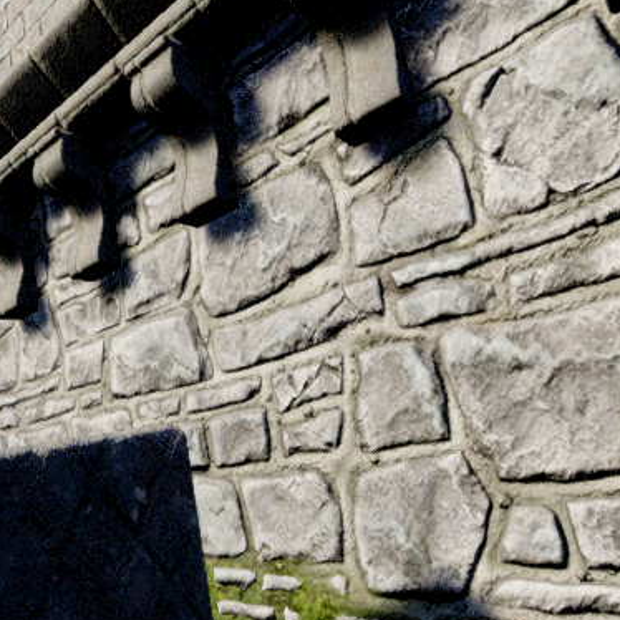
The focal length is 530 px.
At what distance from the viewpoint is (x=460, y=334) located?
2040 mm

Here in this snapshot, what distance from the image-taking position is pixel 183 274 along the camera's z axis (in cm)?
293

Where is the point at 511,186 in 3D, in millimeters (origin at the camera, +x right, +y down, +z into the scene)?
(725, -443, 1968)

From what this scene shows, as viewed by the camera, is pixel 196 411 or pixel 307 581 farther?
pixel 196 411

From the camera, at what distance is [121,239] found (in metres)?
3.26

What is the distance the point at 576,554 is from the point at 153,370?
2.24 metres

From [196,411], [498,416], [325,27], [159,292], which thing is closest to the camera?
[498,416]

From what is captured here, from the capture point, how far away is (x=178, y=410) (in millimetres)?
2899

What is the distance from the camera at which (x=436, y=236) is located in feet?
6.94

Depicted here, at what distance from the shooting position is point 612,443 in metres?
1.74

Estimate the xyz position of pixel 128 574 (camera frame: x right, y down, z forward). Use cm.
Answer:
(-53, 77, 149)

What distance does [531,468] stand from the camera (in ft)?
6.14

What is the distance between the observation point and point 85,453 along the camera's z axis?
58.3 inches

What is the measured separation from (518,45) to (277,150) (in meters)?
1.11

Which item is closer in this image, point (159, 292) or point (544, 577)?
point (544, 577)

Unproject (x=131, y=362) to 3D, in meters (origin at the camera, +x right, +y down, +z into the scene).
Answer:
(-1.08, 0.32, 3.15)

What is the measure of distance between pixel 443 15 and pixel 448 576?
2.18 m

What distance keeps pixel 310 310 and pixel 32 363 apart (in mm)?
2494

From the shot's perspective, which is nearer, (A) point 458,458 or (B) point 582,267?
(B) point 582,267

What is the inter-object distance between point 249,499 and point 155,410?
2.68ft

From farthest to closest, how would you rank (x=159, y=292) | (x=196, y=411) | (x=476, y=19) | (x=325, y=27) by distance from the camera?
(x=159, y=292), (x=196, y=411), (x=325, y=27), (x=476, y=19)

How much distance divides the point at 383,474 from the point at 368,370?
17.0 inches

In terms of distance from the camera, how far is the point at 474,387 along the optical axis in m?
2.00
